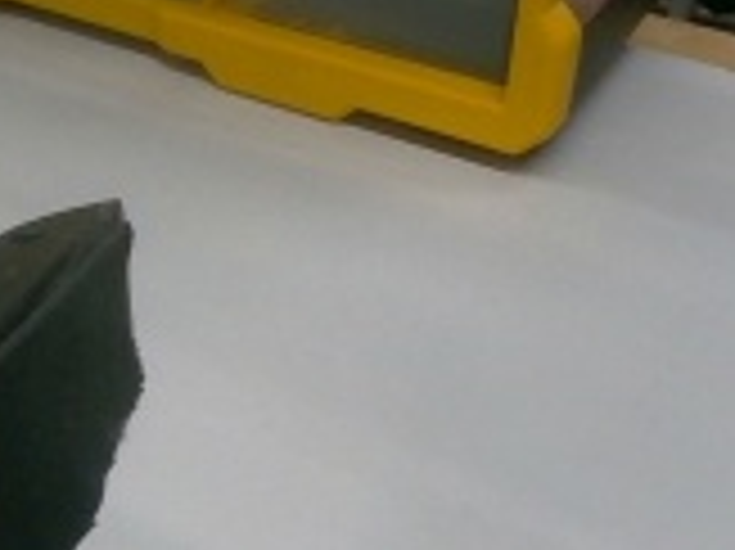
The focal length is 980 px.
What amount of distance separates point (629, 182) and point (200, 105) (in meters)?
0.153

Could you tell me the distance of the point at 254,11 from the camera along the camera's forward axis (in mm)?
353

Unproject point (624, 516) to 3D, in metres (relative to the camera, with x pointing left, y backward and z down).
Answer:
(-0.055, -0.212, 0.052)

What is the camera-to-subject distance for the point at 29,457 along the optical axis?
0.249 feet

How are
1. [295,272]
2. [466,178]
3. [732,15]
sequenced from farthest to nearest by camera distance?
[732,15], [466,178], [295,272]

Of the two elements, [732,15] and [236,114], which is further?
[732,15]

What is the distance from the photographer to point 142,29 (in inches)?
14.52

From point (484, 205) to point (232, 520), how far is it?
0.141 m

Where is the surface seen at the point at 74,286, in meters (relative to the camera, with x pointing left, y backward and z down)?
(0.024, -0.081, 0.001)

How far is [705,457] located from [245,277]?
0.418 feet

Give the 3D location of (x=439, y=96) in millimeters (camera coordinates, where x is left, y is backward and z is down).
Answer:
(-24, -318, -59)

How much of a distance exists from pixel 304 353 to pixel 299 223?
2.30 inches

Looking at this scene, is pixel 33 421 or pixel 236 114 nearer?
pixel 33 421

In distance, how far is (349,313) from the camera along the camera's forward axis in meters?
0.262

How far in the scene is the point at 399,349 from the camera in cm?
25.2

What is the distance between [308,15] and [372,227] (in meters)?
0.094

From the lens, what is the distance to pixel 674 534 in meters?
0.209

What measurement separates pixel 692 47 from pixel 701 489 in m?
0.311

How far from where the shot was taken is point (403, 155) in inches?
12.98

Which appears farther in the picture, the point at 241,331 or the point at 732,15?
the point at 732,15

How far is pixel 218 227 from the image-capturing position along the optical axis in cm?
29.0

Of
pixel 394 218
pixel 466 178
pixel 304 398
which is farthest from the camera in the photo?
pixel 466 178

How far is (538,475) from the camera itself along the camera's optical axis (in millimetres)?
220
